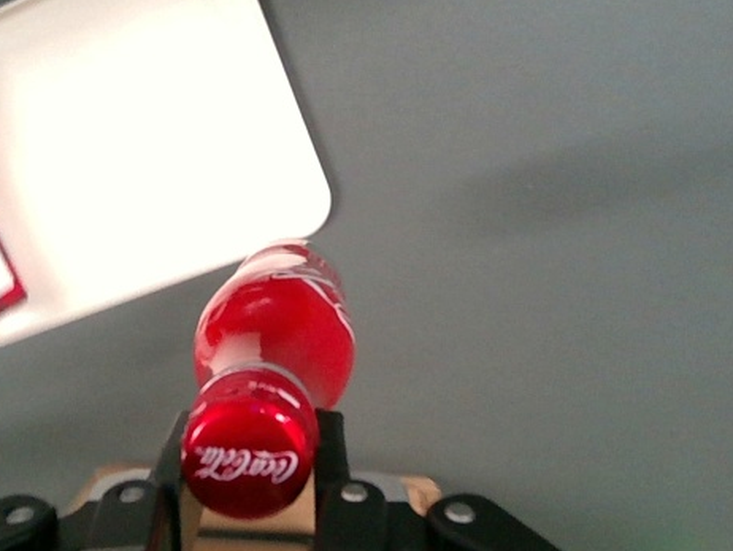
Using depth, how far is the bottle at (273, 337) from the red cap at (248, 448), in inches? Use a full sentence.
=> From the bottle at (273, 337) to the red cap at (248, 448) it is 2.1 inches.
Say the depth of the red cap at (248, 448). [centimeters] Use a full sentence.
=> The depth of the red cap at (248, 448) is 11.9 centimeters.
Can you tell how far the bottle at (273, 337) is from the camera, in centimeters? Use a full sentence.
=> The bottle at (273, 337) lies at roughly 17.0 centimeters from the camera.
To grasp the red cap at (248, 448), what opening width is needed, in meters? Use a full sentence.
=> The breadth of the red cap at (248, 448) is about 0.026 meters.
